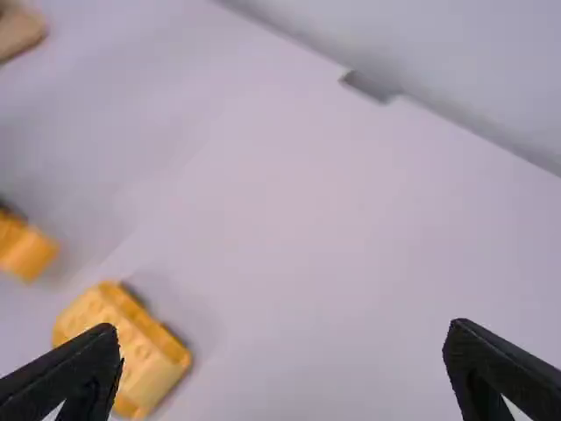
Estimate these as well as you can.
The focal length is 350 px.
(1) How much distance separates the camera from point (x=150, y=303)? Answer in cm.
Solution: Approx. 27.6 cm.
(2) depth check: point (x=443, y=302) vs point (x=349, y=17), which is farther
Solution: Point (x=349, y=17).
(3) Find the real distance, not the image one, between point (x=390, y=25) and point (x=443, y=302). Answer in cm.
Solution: Approx. 30.3 cm.
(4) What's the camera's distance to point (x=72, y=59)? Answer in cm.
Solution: Approx. 41.6 cm.
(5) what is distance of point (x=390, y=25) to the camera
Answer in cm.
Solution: Approx. 38.4 cm.
